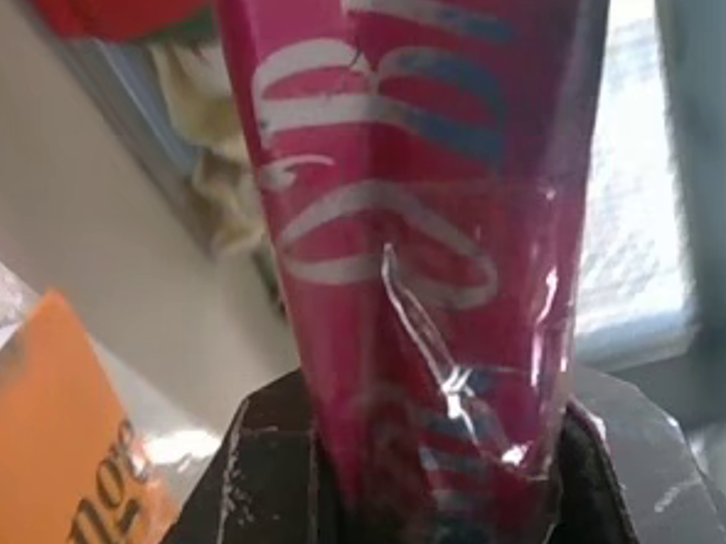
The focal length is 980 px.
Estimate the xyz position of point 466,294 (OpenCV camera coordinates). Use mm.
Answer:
(6, 1, 62)

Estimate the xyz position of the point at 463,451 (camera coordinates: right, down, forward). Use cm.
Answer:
(0.7, 1.2, 6.5)

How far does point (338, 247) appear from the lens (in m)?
0.063

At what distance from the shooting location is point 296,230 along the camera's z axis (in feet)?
0.208

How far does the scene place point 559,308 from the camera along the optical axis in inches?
2.48

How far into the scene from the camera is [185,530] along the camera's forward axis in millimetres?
67

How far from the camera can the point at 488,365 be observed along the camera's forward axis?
2.48 inches

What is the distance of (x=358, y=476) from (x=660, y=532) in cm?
2.1

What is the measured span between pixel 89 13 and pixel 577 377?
348 mm

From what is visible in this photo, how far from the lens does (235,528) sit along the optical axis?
6.7 cm

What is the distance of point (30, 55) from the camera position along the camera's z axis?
366 mm

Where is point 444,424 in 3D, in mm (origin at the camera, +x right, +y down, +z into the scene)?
(5, 10, 64)

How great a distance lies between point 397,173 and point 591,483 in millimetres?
27

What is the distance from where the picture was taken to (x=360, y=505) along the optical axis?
68 millimetres

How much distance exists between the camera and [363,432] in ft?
0.218
